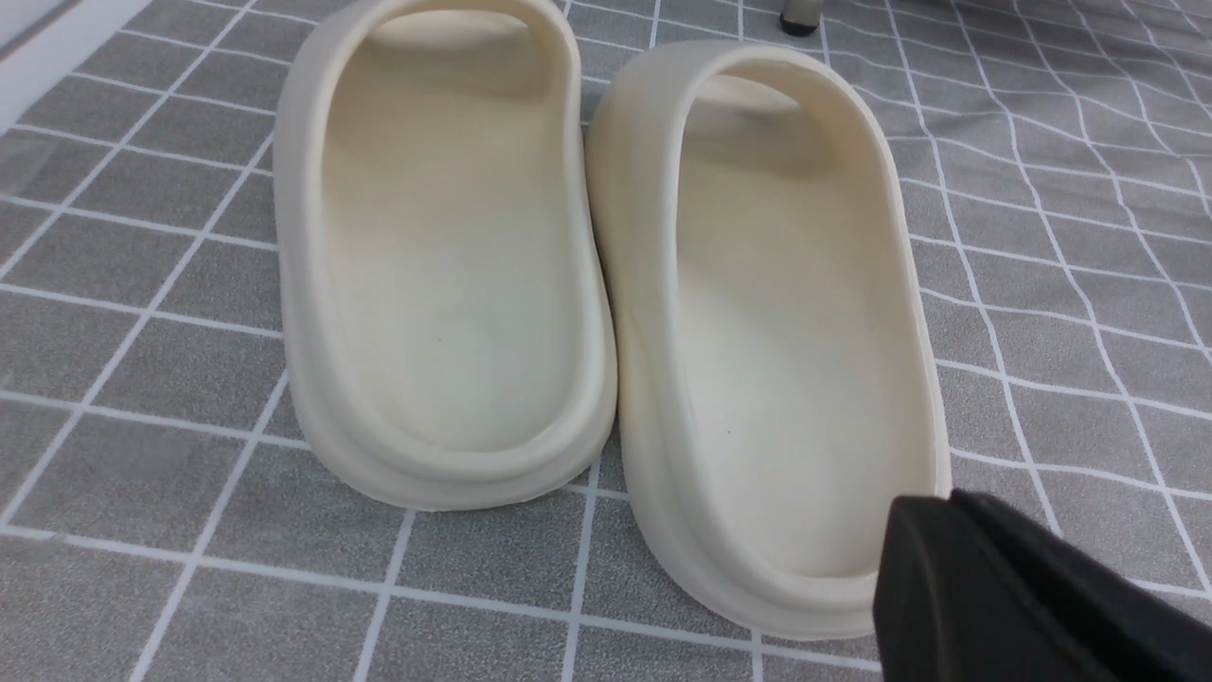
(1) Find the true width of the cream slide. Tell me briefly.
Solution: I'd estimate 0.094 m.
(2) How long is the cream slide in actual size? Tell me briefly.
Solution: It measures roughly 0.172 m.
(3) distance camera the cream slide
Tell me briefly.
Solution: Approximately 0.277 m.
